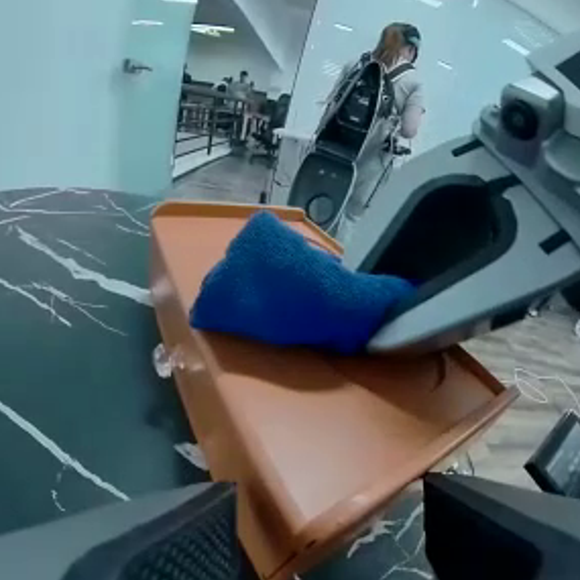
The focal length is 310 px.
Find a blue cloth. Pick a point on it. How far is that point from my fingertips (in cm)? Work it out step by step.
Where the fingertips would meet: at (346, 465), depth ≈ 11.0 cm
Blue cloth: at (275, 287), depth ≈ 11.3 cm
Ahead = object depth - fingertip depth = 11.3 - 11.0 = 0.3 cm
Right of the fingertips ≈ -2.7 cm
Down from the fingertips ≈ -6.7 cm
Total distance = √(ahead² + right² + down²) = √(0.3² + (-2.7)² + (-6.7)²) = 7.2 cm
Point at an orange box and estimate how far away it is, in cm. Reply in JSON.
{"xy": [322, 436], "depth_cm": 10.5}
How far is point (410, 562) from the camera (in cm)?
13.6
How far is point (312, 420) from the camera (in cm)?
11.0
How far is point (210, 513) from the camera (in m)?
0.068
